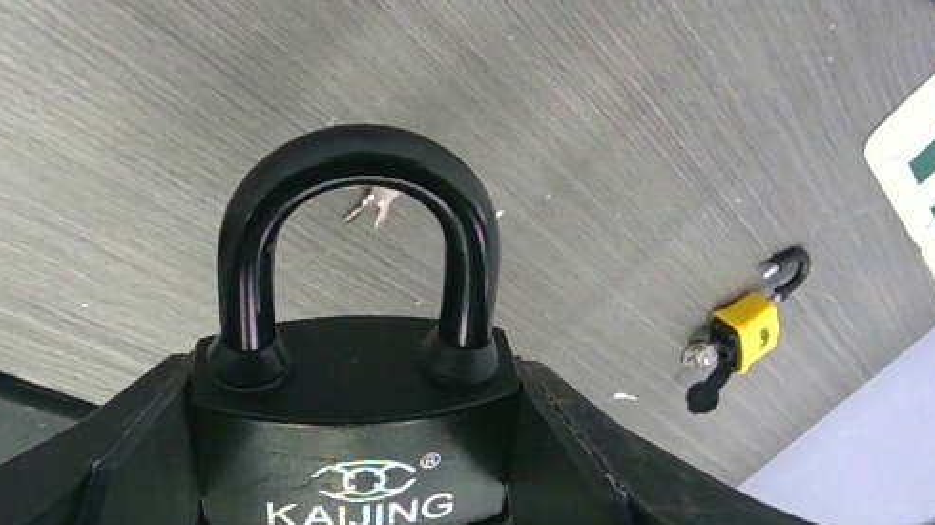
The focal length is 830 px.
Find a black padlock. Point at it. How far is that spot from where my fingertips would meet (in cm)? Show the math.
Where the fingertips would meet: at (346, 375), depth ~ 14.9 cm
Black padlock: at (350, 405), depth ~ 12.7 cm
Forward = object depth - fingertip depth = 12.7 - 14.9 = -2.2 cm
Right of the fingertips ~ 0.1 cm
Down from the fingertips ~ 0.2 cm
Distance = sqrt(forward**2 + right**2 + down**2) = sqrt((-2.2)**2 + 0.1**2 + 0.2**2) = 2.2 cm
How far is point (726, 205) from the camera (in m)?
0.49
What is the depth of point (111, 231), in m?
0.34
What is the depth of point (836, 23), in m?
0.43
